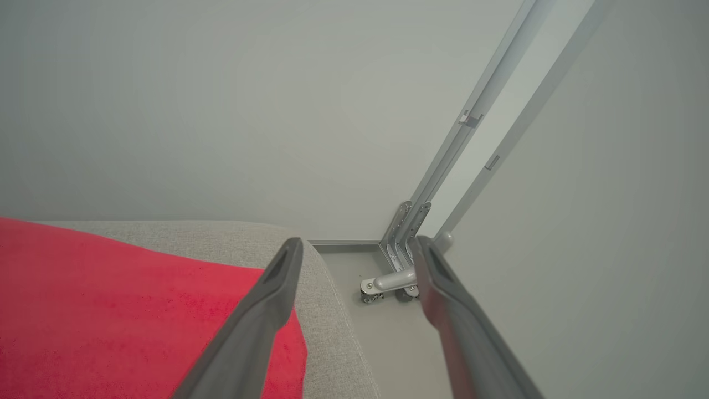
**Out of the spot at (339, 250) and the spot at (457, 14), which is closer in?
A. the spot at (457, 14)
B. the spot at (339, 250)**
A

**Out of the spot at (133, 27) and the spot at (260, 177), which is closer in?
A. the spot at (260, 177)
B. the spot at (133, 27)**
B

**Out of the spot at (355, 372) and the spot at (167, 191), which is closer in?
A. the spot at (355, 372)
B. the spot at (167, 191)**
A

**What is the distance between the camera and the spot at (158, 203)?
A. 52.6 centimetres
B. 193.5 centimetres
C. 100.9 centimetres**
A

**Can you estimate how far the spot at (133, 27) is from the spot at (167, 191)?
A. 26.9 centimetres
B. 38.9 centimetres**
A

**How distant is the spot at (260, 177) from the spot at (355, 372)?
A. 75.6 centimetres
B. 44.3 centimetres**
B

